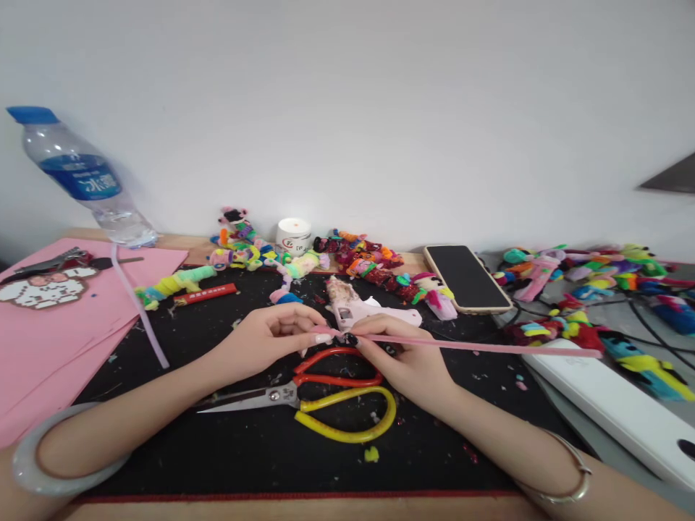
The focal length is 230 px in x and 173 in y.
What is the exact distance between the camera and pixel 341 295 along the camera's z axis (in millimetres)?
308

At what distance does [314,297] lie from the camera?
1.072 feet

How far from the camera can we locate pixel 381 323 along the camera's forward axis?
22.1 cm

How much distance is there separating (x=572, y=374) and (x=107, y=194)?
24.11 inches

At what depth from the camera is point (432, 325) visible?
33.7 cm

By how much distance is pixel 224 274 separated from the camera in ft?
1.062

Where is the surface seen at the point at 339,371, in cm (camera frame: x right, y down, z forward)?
(-1.0, 16.6, 25.7)

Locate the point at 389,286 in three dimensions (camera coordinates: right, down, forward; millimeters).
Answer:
(60, 53, 351)

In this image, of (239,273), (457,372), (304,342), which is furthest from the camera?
(239,273)

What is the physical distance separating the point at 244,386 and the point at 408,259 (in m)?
0.364

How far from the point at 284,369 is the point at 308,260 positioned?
0.616ft

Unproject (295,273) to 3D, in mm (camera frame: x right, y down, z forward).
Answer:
(-78, 26, 331)

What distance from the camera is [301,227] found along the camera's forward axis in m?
0.346

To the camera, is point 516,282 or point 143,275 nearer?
point 143,275

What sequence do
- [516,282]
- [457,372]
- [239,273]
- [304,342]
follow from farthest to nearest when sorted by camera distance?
[516,282] > [239,273] > [457,372] > [304,342]

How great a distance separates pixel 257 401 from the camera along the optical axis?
212mm

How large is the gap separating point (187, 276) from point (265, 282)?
0.105 metres

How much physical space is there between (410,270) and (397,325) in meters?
0.227

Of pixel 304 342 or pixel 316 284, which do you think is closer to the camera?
pixel 304 342

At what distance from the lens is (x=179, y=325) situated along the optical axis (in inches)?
10.01

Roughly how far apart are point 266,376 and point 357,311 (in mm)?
139

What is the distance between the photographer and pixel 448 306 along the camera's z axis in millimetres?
336
